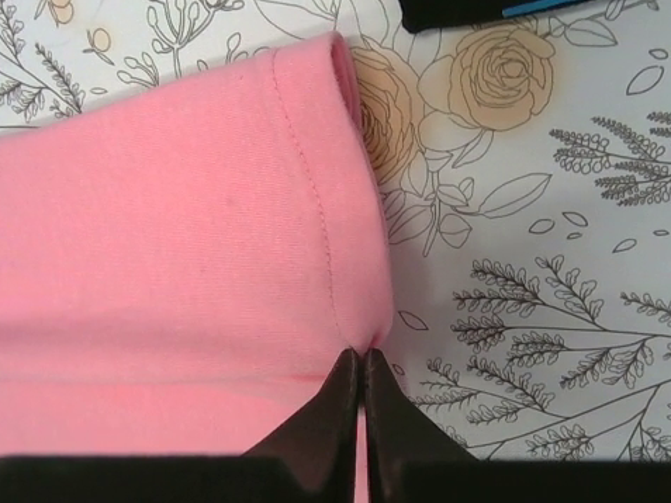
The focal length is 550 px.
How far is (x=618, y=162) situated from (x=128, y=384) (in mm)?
186

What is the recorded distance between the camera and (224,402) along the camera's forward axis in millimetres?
202

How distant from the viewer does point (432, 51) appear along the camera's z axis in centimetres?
14.6

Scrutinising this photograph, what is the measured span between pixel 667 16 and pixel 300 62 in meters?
0.090

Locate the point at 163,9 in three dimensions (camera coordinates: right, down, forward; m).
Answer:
(-0.051, -0.073, 0.174)

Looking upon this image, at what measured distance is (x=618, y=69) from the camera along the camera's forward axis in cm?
13.1

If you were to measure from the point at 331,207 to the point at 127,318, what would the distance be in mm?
93

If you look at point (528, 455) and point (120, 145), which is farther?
point (120, 145)

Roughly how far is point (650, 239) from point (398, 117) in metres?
0.073

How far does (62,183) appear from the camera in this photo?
20.2 cm

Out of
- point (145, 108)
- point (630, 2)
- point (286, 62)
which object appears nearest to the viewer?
point (630, 2)

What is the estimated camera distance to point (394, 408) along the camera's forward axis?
9.8 centimetres

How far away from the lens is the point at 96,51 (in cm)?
18.7

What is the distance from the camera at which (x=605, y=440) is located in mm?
153

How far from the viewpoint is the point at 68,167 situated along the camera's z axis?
0.199 m

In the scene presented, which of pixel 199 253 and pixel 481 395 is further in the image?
pixel 199 253

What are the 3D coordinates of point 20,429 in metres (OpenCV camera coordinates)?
(-0.143, 0.081, 0.252)

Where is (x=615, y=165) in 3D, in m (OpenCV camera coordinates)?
(0.070, -0.022, 0.136)

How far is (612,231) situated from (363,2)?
8.9cm

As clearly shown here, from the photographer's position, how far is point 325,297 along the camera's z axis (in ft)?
0.555

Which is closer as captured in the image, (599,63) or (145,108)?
(599,63)

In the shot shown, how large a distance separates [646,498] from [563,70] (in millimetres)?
127

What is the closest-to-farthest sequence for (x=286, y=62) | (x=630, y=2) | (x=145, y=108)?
(x=630, y=2)
(x=286, y=62)
(x=145, y=108)
